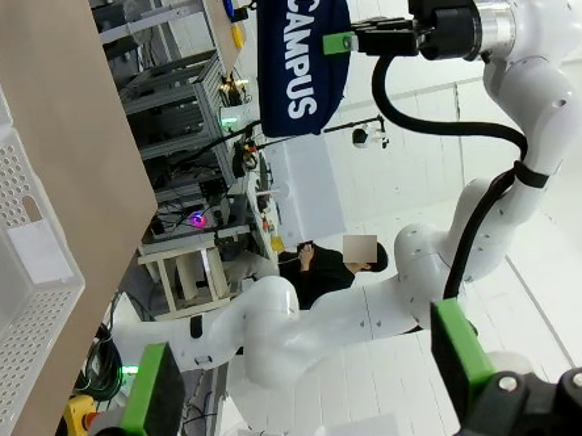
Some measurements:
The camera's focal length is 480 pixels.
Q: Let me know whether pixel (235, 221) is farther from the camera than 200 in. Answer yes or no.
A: no
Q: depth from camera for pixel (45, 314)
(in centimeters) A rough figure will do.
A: ~49 cm
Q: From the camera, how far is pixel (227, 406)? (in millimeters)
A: ~1243 mm
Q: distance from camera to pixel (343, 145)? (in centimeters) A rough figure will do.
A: ~431 cm
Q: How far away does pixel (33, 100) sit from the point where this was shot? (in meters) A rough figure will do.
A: ~0.61 m
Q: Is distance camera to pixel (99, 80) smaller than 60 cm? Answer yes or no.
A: no
